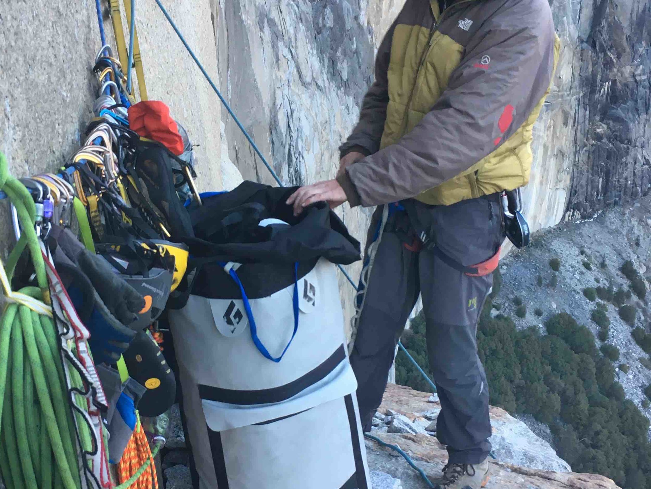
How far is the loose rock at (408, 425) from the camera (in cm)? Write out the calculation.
Endpoints: (388, 427), (427, 433)
True size: about 20.5 cm
Apparent size = sqrt((427 - 388)^2 + (433 - 427)^2) = 39 px
Focal length: about 650 px
Depth = focal length * true size / apparent size = 650 * 20.5 / 39 = 341.7 cm
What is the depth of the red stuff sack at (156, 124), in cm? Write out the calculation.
Endpoints: (127, 114), (184, 145)
True size: about 17.8 cm
Apparent size = sqrt((184 - 127)^2 + (145 - 114)^2) = 65 px
Depth = focal length * true size / apparent size = 650 * 17.8 / 65 = 178.0 cm
